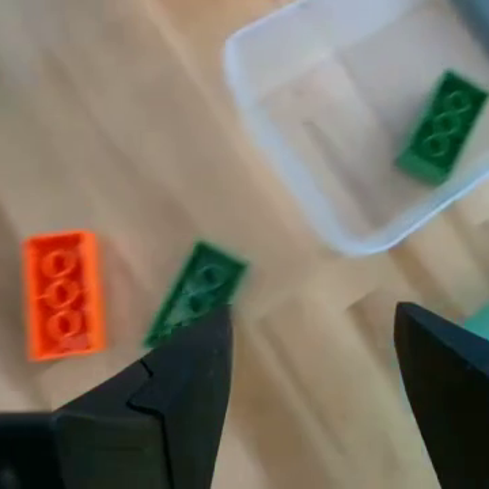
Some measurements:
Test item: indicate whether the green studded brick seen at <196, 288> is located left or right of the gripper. left
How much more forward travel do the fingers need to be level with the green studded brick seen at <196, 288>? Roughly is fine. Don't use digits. twelve centimetres
